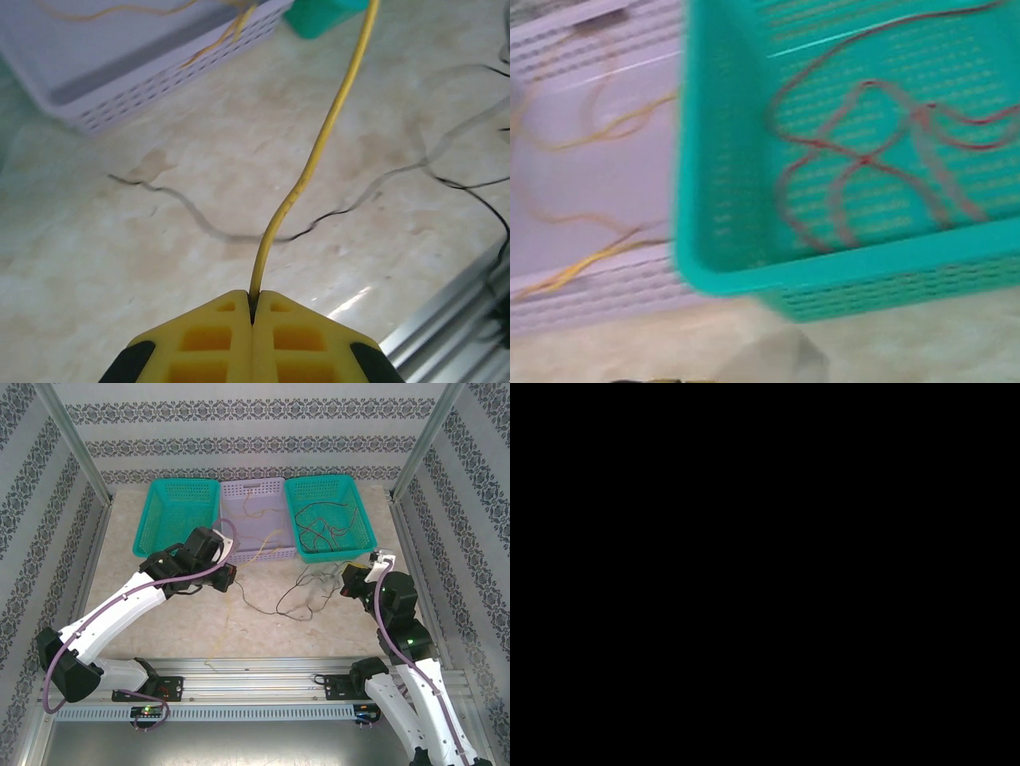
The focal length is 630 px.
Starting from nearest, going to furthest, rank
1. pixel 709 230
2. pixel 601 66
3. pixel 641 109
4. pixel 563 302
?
pixel 709 230
pixel 563 302
pixel 641 109
pixel 601 66

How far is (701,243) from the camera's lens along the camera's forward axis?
0.343 meters

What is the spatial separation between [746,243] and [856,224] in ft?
0.270

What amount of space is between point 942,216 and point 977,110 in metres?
0.098

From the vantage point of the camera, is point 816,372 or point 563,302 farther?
point 563,302

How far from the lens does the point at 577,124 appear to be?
0.616 m

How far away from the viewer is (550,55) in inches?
25.03

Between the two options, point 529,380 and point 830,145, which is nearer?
point 529,380

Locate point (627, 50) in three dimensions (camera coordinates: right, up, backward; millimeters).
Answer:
(-143, 147, -637)

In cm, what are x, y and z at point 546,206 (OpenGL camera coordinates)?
(-19.8, -1.4, -54.8)

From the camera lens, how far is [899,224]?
0.430 metres

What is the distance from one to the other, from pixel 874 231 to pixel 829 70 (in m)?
0.178

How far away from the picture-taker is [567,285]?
38.5 centimetres

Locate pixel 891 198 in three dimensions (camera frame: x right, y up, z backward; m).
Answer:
(0.085, -0.005, -0.445)

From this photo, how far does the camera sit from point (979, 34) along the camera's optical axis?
0.524 meters

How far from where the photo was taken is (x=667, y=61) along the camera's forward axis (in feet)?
2.092

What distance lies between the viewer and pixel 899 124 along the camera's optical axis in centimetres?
48.7

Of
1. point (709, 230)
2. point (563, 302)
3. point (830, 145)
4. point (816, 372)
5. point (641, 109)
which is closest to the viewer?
point (709, 230)

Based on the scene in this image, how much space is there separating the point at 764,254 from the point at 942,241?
0.156m

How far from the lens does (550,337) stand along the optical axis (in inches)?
17.87

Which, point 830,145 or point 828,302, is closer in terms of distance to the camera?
point 828,302

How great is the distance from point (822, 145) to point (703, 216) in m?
0.164

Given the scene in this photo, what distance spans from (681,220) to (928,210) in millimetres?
175
